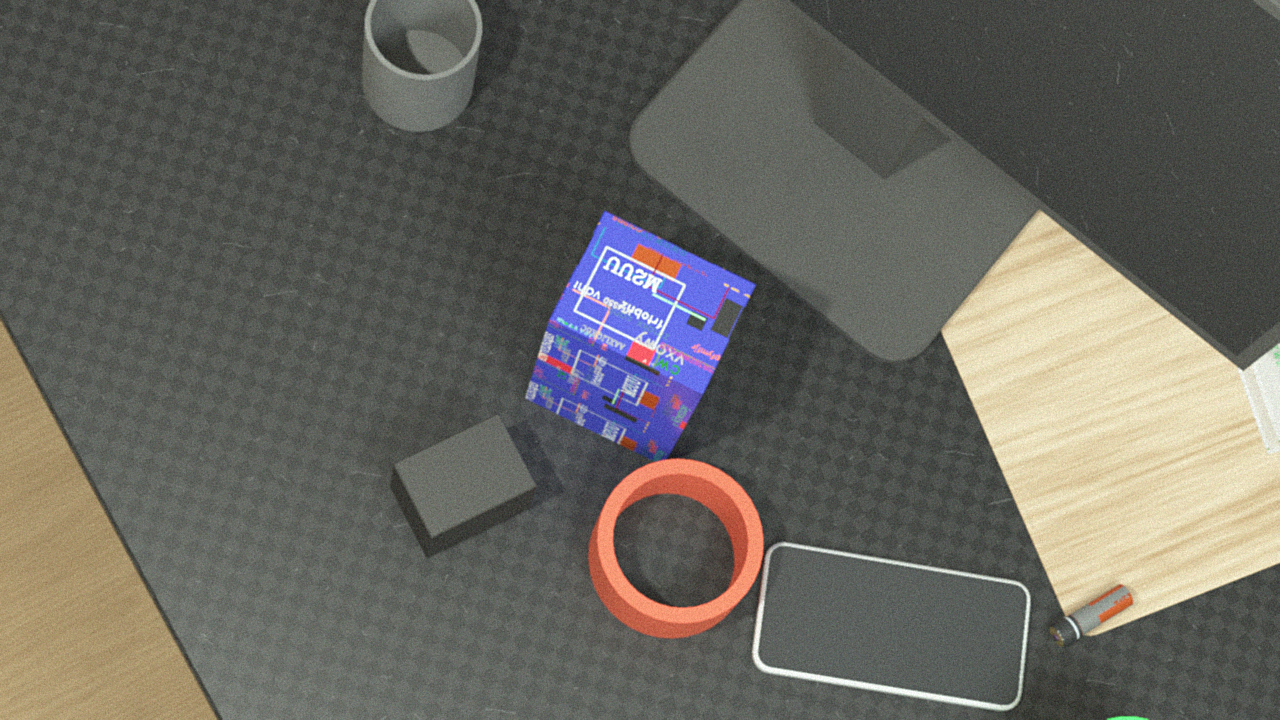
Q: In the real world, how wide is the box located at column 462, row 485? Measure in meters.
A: Approx. 0.07 m.
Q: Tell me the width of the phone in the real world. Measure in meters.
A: Approx. 0.08 m.
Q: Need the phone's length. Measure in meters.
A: Approx. 0.16 m.
